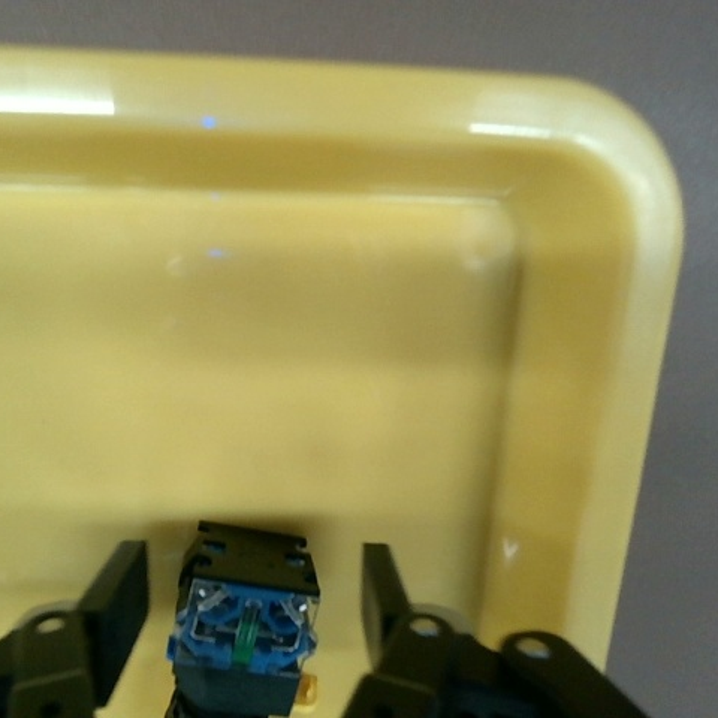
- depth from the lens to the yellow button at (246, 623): 6 inches
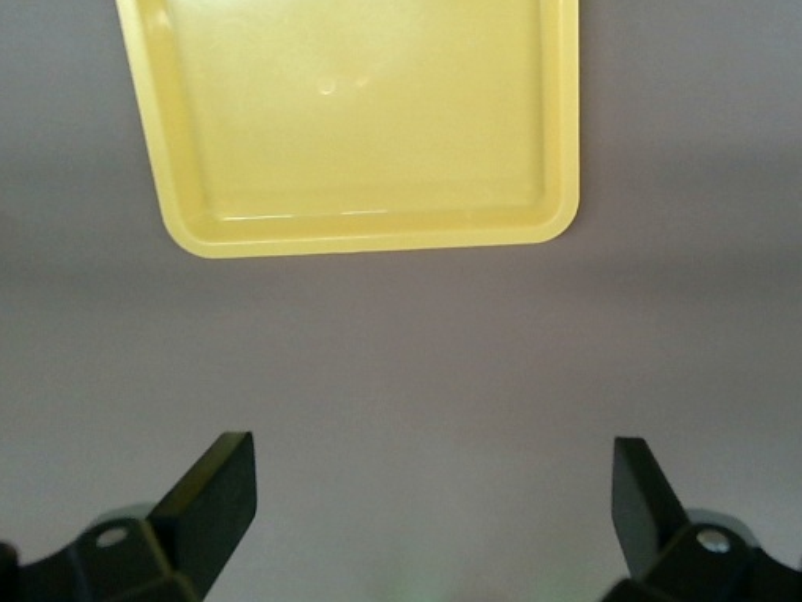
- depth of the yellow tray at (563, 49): 18 inches
